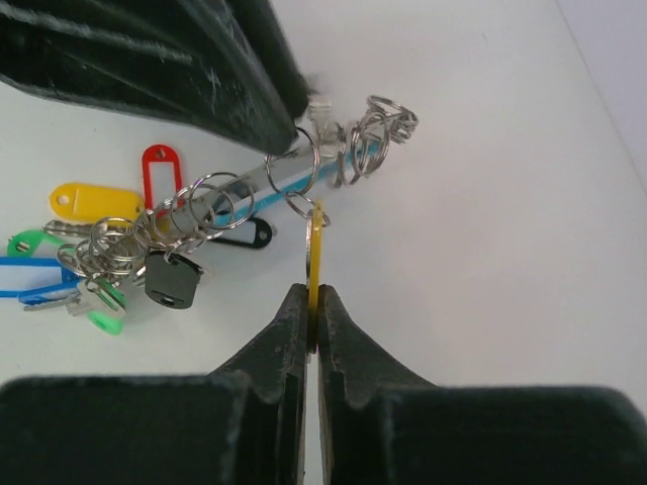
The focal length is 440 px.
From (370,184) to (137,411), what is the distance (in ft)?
1.067

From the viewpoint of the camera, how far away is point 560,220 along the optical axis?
0.455 metres

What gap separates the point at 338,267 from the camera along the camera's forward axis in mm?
317

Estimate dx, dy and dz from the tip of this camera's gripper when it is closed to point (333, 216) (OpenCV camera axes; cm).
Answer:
(1.1, -3.6, 17.5)

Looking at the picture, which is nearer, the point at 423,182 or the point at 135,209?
the point at 135,209

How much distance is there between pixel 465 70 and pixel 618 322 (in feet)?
1.028

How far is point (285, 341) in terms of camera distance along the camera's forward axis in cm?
9.4

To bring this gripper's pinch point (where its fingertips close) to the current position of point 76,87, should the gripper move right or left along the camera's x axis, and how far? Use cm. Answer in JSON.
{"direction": "left", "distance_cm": 6.3}

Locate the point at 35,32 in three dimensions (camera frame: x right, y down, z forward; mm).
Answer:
(-70, -51, 104)

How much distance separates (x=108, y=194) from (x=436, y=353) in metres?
0.260

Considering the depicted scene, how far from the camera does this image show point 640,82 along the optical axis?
1.661ft

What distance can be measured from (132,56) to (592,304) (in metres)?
0.487

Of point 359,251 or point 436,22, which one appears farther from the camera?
point 436,22

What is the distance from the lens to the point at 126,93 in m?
0.119

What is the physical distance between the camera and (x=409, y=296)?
1.123 ft

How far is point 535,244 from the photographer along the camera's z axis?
42.8 cm

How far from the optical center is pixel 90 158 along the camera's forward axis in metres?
0.252

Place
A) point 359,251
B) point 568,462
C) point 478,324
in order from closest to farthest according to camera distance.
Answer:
point 568,462, point 359,251, point 478,324

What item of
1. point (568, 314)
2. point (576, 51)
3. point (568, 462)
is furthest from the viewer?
point (576, 51)

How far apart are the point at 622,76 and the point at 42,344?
25.00 inches

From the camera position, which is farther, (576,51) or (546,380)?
(576,51)

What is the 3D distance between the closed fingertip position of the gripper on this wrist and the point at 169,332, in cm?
14.0

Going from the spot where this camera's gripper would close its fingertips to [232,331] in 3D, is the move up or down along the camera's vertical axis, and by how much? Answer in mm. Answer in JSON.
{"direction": "down", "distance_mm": 39}

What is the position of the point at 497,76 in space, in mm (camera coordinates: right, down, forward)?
(183, -175, 457)

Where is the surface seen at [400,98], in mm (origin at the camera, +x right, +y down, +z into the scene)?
(68, -127, 383)

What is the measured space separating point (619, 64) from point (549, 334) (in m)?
0.346

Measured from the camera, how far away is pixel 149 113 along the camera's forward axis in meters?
0.124
